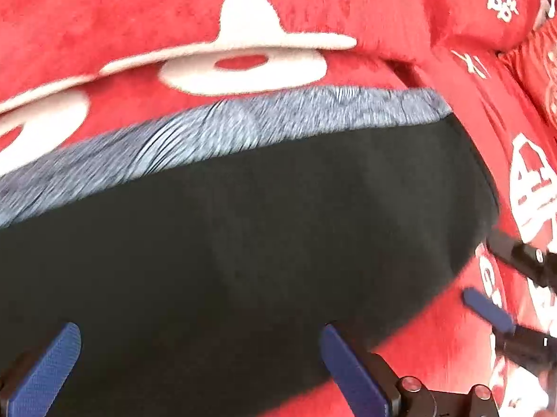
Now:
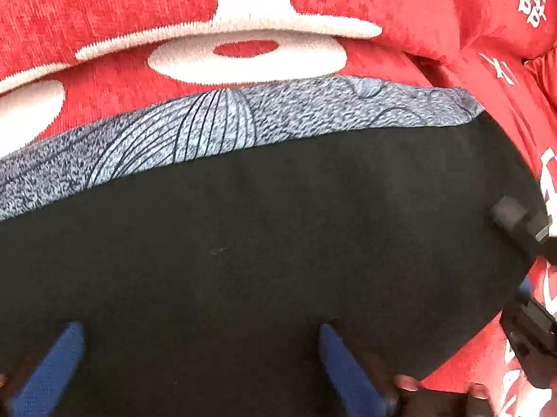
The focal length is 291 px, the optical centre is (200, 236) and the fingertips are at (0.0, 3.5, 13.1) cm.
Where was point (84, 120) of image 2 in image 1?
[108, 126]
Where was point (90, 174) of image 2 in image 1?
[124, 170]
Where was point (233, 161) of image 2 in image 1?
[244, 159]
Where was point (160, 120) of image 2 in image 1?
[182, 126]
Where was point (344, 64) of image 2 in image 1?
[324, 73]
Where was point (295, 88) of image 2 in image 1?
[288, 97]
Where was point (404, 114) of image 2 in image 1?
[379, 116]
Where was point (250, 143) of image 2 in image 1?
[254, 144]
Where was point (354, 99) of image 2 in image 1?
[336, 105]
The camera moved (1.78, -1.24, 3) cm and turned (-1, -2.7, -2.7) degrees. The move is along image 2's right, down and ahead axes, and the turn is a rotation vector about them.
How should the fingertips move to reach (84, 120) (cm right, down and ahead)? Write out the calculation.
In image 1: (108, 126)
Lens distortion: too large to triangulate
Estimated depth: about 14.7 cm
Right of the camera: about -6.6 cm
Down from the camera: about -6.6 cm
Offset = (right, down, depth) - fingertips = (-6.6, -6.6, 14.7) - (0.0, 3.5, 13.1) = (-6.6, -10.1, 1.6) cm
Is that point where the fingertips would close? no
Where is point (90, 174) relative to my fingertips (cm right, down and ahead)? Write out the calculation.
In image 1: (124, 170)
Lens distortion: too large to triangulate
Estimated depth: about 13.7 cm
Right of the camera: about -5.5 cm
Down from the camera: about -3.1 cm
Offset = (right, down, depth) - fingertips = (-5.5, -3.1, 13.7) - (0.0, 3.5, 13.1) = (-5.5, -6.6, 0.6) cm
Is that point where the fingertips would close? no
